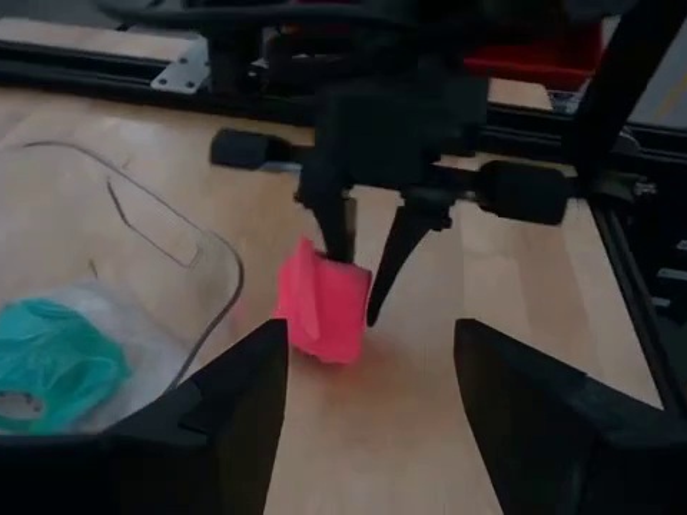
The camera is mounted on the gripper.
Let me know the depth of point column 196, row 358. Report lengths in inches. Roughly 11.1 in.
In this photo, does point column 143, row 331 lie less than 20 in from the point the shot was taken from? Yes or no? Yes.
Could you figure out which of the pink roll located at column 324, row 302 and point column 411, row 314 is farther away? My answer is point column 411, row 314.
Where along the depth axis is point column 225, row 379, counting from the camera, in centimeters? 7.3 cm, roughly.
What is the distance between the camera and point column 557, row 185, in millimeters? About 223 mm from the camera.
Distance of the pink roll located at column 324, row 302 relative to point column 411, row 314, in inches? The distance is about 3.6 in.
